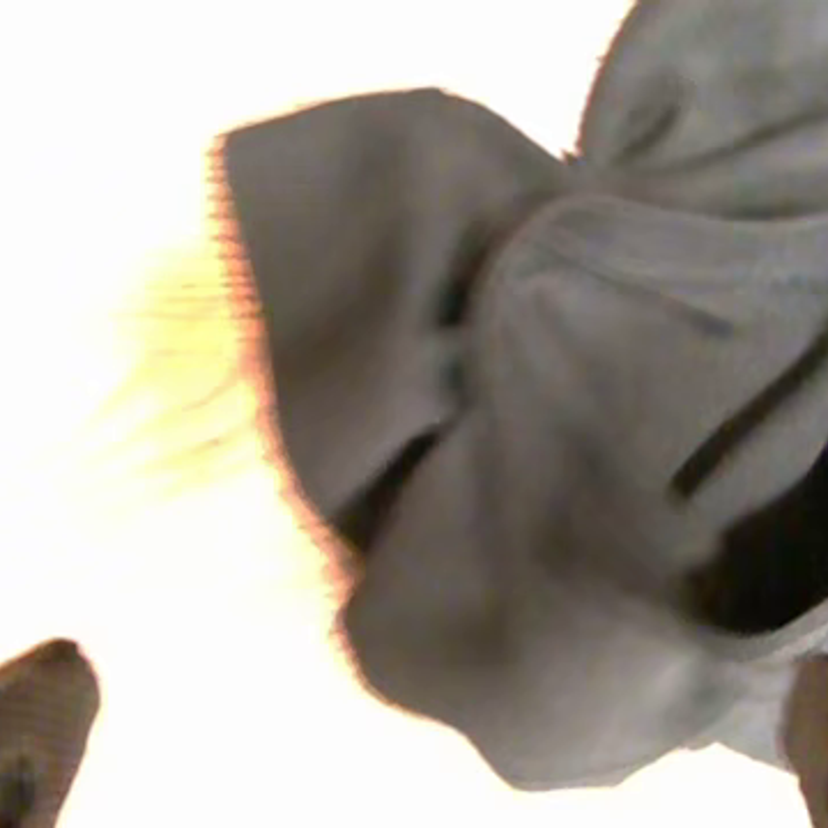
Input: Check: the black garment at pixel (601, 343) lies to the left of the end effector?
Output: No.
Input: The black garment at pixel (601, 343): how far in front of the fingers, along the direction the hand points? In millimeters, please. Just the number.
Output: 126
